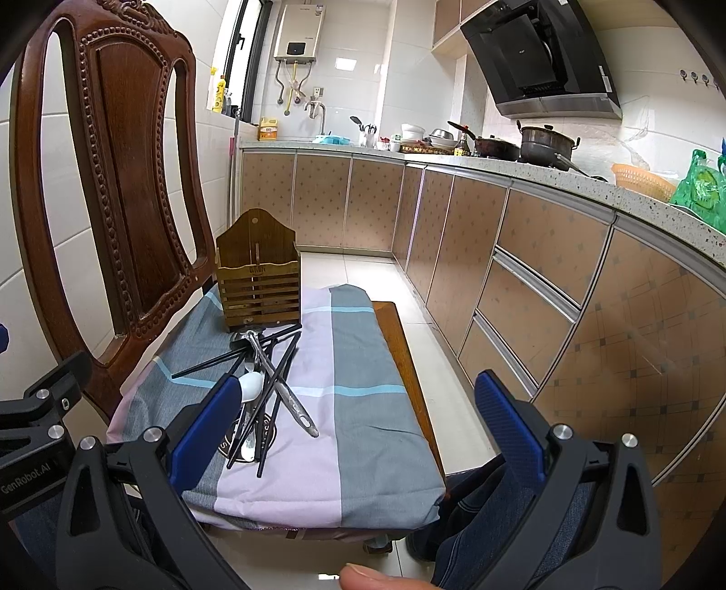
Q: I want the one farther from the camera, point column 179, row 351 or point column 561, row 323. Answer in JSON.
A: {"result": "point column 561, row 323"}
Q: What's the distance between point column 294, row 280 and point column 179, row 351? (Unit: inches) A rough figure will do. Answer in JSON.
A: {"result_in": 9}
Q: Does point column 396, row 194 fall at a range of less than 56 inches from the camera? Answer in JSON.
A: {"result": false}
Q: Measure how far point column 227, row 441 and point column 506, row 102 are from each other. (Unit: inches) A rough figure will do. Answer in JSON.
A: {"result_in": 75}
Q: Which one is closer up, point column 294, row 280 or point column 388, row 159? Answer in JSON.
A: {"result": "point column 294, row 280"}
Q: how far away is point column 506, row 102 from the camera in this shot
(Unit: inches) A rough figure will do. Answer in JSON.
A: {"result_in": 47}
